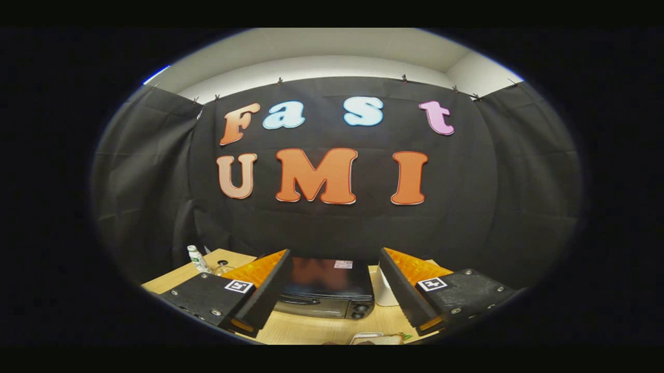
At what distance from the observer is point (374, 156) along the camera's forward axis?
0.75 m

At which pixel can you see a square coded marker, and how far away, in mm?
(238, 286), 70 mm

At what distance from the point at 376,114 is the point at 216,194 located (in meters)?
1.08

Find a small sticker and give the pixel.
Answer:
(343, 264)

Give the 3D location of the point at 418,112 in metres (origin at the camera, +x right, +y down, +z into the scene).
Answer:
(0.425, -0.481, 0.714)

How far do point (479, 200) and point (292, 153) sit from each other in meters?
1.06

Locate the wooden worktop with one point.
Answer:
(311, 329)

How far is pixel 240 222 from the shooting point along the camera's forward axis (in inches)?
34.15

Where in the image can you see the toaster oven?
(327, 295)

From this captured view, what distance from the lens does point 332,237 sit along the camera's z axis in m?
0.80

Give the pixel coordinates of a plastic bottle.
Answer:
[197,259]

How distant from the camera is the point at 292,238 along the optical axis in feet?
2.72

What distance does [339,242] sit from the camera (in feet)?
2.63

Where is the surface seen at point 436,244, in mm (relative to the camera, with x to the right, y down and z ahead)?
(524, 313, 752)

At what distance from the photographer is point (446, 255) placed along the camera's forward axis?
75.4cm

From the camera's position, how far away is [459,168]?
0.71 metres

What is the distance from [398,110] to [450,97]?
0.42m

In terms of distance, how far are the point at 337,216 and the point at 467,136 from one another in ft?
2.92

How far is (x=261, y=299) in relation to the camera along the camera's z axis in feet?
0.23
